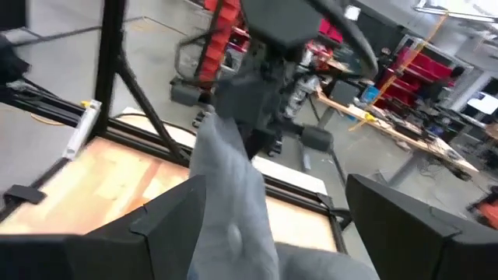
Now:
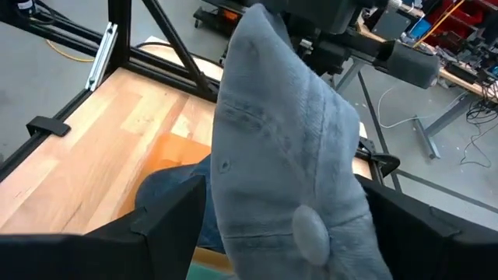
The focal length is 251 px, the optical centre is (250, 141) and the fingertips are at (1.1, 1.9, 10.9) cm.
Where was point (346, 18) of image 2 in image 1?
[264, 120]
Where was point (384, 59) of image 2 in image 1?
[300, 136]
